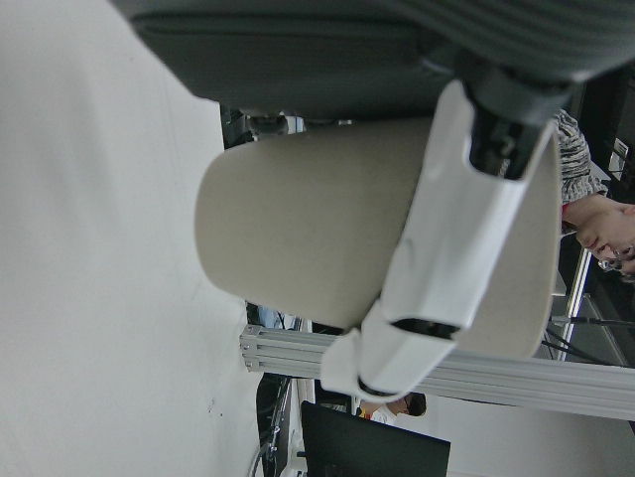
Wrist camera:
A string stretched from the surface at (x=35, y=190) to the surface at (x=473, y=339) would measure 0.289m.
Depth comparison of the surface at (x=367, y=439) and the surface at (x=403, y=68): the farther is the surface at (x=367, y=439).
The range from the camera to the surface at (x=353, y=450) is 0.922m.
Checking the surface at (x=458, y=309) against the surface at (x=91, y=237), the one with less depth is the surface at (x=458, y=309).
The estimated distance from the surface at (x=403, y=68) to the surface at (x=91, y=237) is 0.327m.
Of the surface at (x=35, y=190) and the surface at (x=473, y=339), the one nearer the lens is the surface at (x=473, y=339).
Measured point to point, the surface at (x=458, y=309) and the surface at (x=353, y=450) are 0.936m apart.
